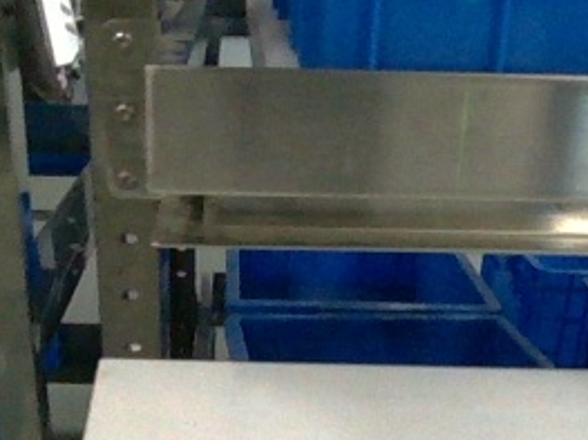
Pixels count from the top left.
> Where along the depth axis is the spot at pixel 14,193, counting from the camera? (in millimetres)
~618 millimetres
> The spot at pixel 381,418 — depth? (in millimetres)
~520 millimetres
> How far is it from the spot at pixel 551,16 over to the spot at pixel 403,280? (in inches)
~42.5 inches
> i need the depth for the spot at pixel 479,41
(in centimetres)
~48.5 centimetres
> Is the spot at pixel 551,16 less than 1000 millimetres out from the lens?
yep
